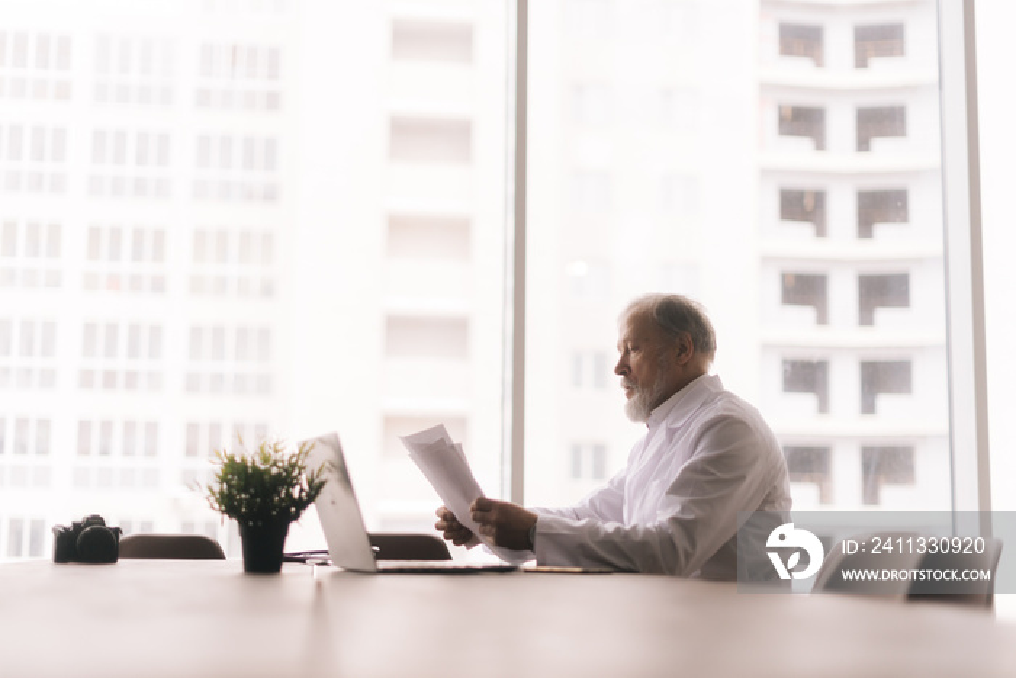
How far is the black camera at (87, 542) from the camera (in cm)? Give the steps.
Endpoints: (53, 534), (121, 534)
Physical size ≈ 15.0 cm
Apparent size = 121 - 53 = 68 px
Focal length ≈ 1000 px
Depth = focal length × physical size / apparent size = 1000 × 15.0 / 68 = 220.6 cm
